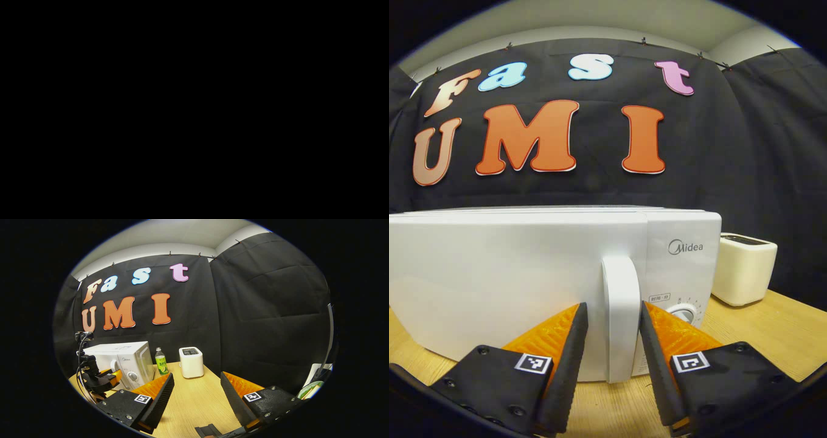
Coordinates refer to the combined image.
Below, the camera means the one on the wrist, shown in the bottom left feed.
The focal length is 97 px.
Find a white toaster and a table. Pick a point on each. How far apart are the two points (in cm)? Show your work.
White toaster: pixel (190, 362), depth: about 48.7 cm
Table: pixel (194, 404), depth: about 27.1 cm
Offset across the image: about 13.6 cm
Depth offset = 48.7 - 27.1 = 21.6 cm
Distance = sqrt(offset across the image^2 + depth offset^2) = sqrt(13.6^2 + 21.6^2) = 25.5 cm
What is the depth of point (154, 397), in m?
0.073
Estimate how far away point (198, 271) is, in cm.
96.2
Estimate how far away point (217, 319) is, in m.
1.030
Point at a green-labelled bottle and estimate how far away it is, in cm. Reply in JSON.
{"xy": [161, 364], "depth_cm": 52.2}
